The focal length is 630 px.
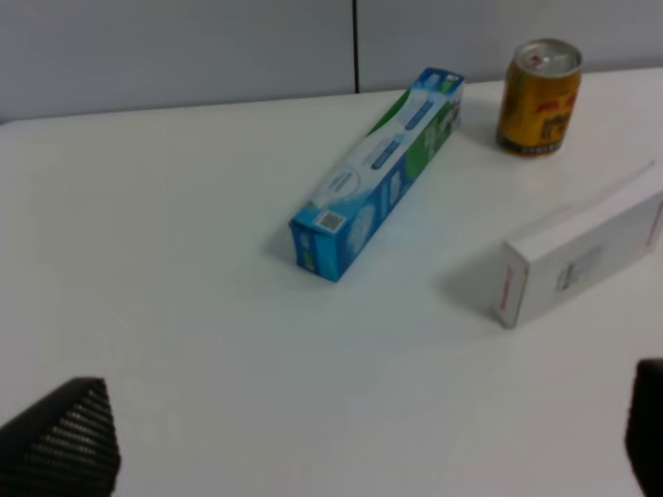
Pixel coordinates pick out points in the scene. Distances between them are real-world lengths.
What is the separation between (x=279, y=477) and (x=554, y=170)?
1.233 ft

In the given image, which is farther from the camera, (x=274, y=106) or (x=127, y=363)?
(x=274, y=106)

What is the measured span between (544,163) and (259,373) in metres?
0.336

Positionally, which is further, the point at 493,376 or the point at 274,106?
the point at 274,106

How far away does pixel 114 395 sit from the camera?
1.513 ft

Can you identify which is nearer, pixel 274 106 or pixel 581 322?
pixel 581 322

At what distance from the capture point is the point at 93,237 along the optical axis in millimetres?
569

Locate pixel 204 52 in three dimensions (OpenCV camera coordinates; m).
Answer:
(-0.135, -0.204, 0.643)

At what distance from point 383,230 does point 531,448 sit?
221 millimetres

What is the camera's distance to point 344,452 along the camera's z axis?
1.387 ft

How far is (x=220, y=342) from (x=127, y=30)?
0.335m

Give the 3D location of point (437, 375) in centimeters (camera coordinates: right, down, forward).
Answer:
(7.3, 8.9, 45.8)

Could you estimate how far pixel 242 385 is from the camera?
0.460 metres

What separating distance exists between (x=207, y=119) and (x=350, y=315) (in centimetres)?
30.4

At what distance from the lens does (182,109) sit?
0.691 m

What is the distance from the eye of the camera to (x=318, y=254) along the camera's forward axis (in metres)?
0.502

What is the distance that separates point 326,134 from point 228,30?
5.48 inches

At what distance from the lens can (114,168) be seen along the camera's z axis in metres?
0.632

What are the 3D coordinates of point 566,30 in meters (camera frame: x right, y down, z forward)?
(0.237, -0.230, 0.657)

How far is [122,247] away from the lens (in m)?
0.558

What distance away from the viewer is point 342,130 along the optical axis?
2.141 feet
